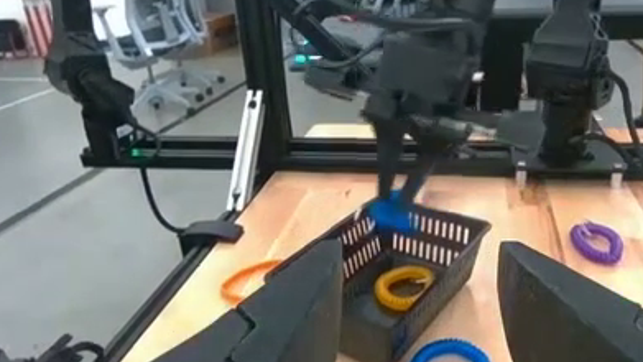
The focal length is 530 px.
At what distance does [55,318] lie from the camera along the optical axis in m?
1.751

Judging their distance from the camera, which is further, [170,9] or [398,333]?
[170,9]

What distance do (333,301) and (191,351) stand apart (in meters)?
0.031

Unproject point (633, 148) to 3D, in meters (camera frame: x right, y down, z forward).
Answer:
(0.375, -0.038, 0.601)

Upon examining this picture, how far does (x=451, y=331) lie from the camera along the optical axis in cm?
39.4

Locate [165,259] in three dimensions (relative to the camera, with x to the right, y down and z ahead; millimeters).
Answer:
(-557, 282, 2013)

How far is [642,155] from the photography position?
0.586 meters

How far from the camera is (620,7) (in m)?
0.796

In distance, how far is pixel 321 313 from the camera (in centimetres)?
8.2

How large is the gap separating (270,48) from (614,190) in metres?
0.431

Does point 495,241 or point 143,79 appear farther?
point 143,79

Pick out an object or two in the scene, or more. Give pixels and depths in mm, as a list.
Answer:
- tray (408, 275): 452 mm
- coil (392, 214): 444 mm

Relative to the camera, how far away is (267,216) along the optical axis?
0.590 metres

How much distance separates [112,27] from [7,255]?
167.5 cm

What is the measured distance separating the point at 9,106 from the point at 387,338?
443.6 centimetres

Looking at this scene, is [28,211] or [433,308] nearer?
[433,308]

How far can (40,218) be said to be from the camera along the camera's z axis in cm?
241.4

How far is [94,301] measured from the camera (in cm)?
181.2
